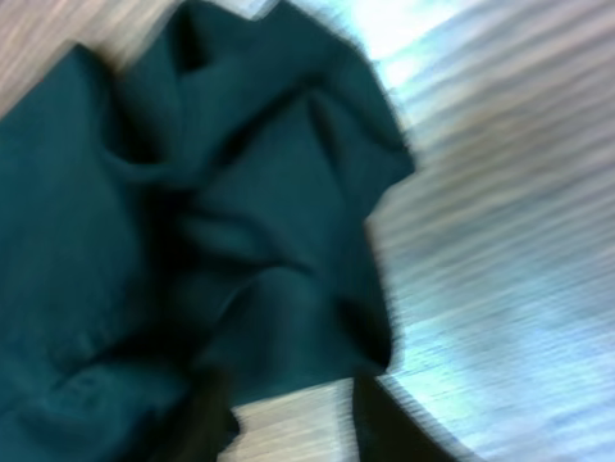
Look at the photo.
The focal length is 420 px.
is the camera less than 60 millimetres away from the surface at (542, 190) no
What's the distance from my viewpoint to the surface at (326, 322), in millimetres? Approximately 170 millimetres.
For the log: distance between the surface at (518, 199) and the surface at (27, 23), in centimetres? Straight line: 21.7 centimetres.
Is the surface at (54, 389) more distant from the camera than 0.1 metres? yes
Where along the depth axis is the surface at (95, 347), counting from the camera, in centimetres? Approximately 19.3 centimetres.
